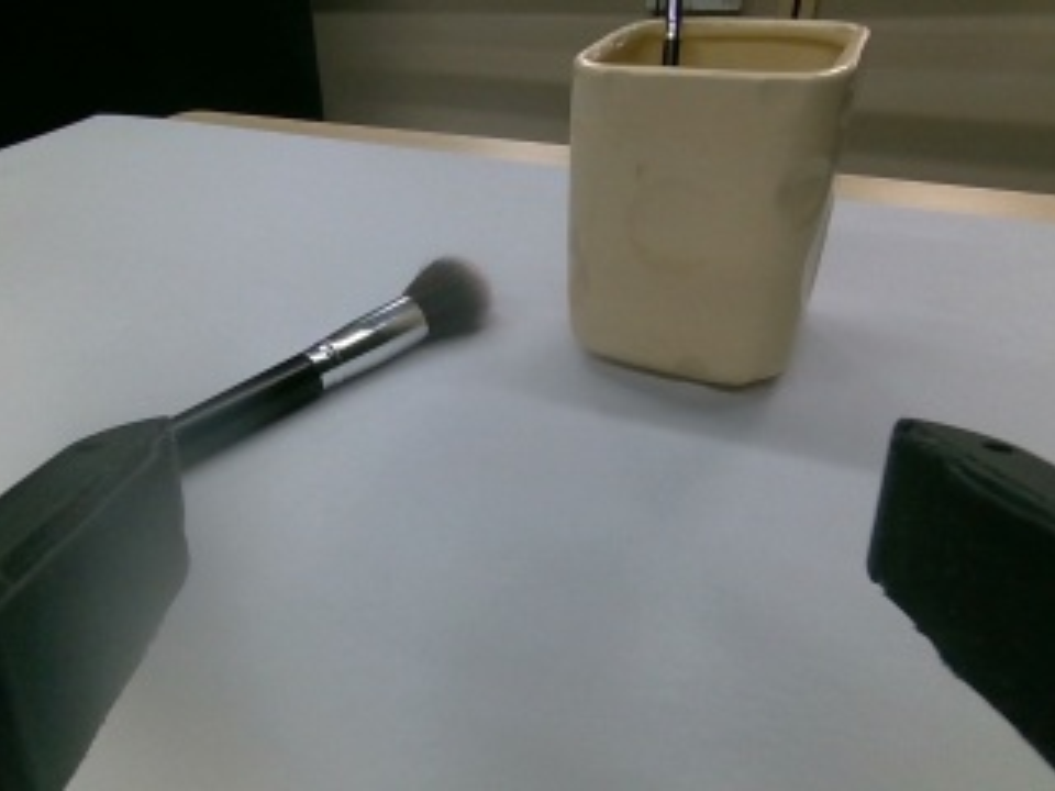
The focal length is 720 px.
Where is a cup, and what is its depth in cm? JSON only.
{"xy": [707, 182], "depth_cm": 21.3}
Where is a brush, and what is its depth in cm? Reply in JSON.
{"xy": [331, 354], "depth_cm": 27.2}
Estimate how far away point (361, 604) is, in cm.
19.4
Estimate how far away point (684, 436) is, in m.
0.24
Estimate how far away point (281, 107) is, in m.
1.42
